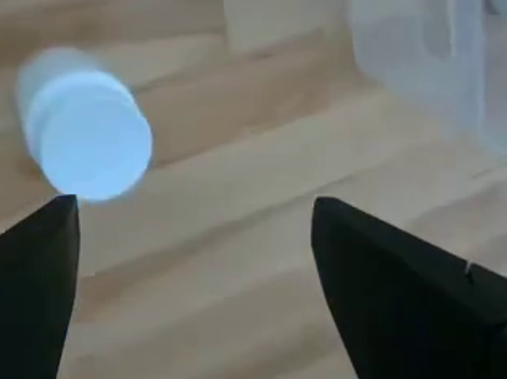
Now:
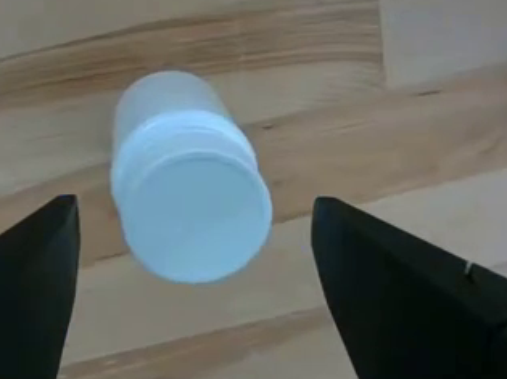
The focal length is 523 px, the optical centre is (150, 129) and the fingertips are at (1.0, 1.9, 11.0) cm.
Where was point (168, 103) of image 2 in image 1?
[65, 68]
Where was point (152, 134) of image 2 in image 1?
[57, 90]
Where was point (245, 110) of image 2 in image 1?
[123, 75]
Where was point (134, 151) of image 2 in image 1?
[42, 106]
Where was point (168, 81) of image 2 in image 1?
[59, 54]
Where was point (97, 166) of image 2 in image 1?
[6, 131]
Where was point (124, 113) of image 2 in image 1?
[26, 81]
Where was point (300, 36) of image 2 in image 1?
[159, 15]
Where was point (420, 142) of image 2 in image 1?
[261, 94]
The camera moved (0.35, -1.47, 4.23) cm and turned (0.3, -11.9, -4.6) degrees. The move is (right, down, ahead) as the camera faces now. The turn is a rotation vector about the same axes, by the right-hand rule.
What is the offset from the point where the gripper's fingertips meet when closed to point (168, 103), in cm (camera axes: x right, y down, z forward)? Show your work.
Match in image 1: (65, 68)
Lens distortion: small
Corrected for the turn = (65, 68) rotated by (-0.3, 11.9, 4.6) degrees = (179, 69)
Parallax in y = 69 - 103 = -34 px
Pixels from centre = 69 - 129 = -60 px
Depth = (focal length * move down - pixels from centre * move ahead) / parallax = (523 * (-1.47) - (-60) * 4.23) / (-34) = (-768.81 - (-253.8)) / (-34) = -515.01 / (-34) = 15.1 cm
Right of the camera = (x - centre x) * depth / focal length = (168 - 150) * 15.1 / 523 = 0.5 cm
Down from the camera = (y - centre y) * depth / focal length = (103 - 129) * 15.1 / 523 = -0.8 cm
Offset = (right, down, depth) - fingertips = (0.5, -0.8, 15.1) - (1.0, 1.9, 11.0) = (-0.5, -2.7, 4.1) cm
Between the fingers? no
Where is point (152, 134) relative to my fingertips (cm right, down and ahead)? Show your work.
Match in image 1: (57, 90)
Lens distortion: small
Corrected for the turn = (57, 90) rotated by (-0.3, 11.9, 4.6) degrees = (170, 90)
Parallax in y = 90 - 134 = -44 px
Pixels from centre = 90 - 129 = -39 px
Depth = (focal length * move down - pixels from centre * move ahead) / parallax = (523 * (-1.47) - (-39) * 4.23) / (-44) = (-768.81 - (-164.97)) / (-44) = -603.84 / (-44) = 13.7 cm
Right of the camera = (x - centre x) * depth / focal length = (152 - 150) * 13.7 / 523 = 0.1 cm
Down from the camera = (y - centre y) * depth / focal length = (134 - 129) * 13.7 / 523 = 0.1 cm
Offset = (right, down, depth) - fingertips = (0.1, 0.1, 13.7) - (1.0, 1.9, 11.0) = (-0.9, -1.8, 2.7) cm
Between the fingers? no
